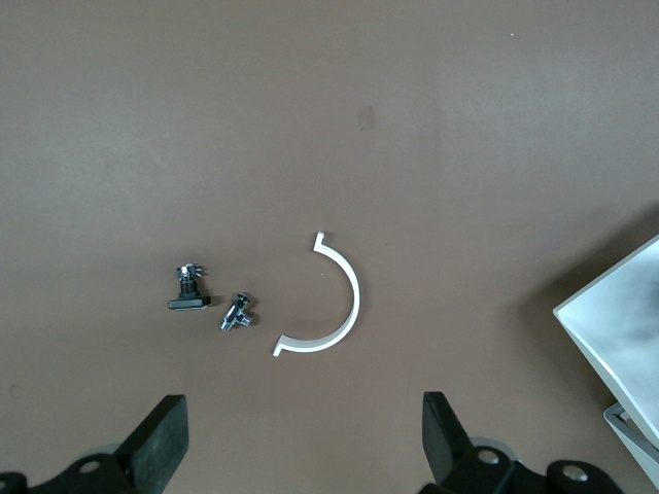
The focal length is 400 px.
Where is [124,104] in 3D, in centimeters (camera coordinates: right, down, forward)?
(-28.4, -20.0, 53.9)

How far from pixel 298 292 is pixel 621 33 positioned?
54.1cm

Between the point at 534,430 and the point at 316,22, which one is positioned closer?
the point at 316,22

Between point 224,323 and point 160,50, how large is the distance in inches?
15.04

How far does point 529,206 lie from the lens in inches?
21.57

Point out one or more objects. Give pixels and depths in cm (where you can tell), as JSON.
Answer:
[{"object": "table", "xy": [308, 122], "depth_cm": 53.6}, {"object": "white half-ring", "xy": [355, 305]}]

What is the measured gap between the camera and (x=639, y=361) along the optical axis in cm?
57.5

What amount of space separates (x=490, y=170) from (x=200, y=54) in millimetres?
418

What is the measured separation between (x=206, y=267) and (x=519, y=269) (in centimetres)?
44.9

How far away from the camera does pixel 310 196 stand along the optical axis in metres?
0.554

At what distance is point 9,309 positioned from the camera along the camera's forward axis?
0.601 meters

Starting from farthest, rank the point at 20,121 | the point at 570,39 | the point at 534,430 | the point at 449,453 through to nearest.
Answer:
1. the point at 534,430
2. the point at 20,121
3. the point at 570,39
4. the point at 449,453

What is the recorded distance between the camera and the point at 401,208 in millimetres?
554

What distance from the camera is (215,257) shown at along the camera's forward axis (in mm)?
575

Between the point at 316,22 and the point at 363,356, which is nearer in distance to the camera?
the point at 316,22

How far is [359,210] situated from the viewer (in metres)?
0.556

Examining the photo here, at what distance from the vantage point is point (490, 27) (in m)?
0.506

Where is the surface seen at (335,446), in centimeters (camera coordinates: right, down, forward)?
(0.4, 30.8, 62.8)
